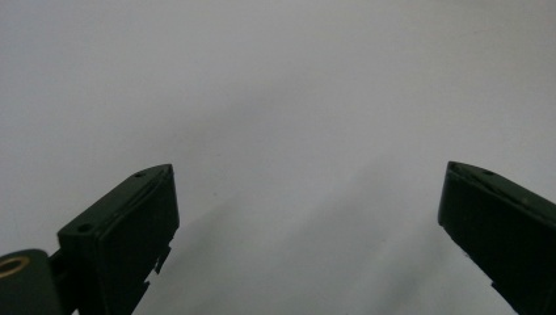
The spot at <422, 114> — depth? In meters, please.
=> Its depth is about 0.151 m.
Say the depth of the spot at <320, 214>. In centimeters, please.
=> 11.9 cm or so.
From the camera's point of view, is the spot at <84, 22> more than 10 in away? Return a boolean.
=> False
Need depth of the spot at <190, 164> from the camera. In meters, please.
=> The depth is 0.130 m.
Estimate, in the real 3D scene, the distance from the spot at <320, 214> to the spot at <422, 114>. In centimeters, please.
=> They're about 8.2 cm apart.
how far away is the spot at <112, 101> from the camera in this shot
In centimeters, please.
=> About 14.9 cm.
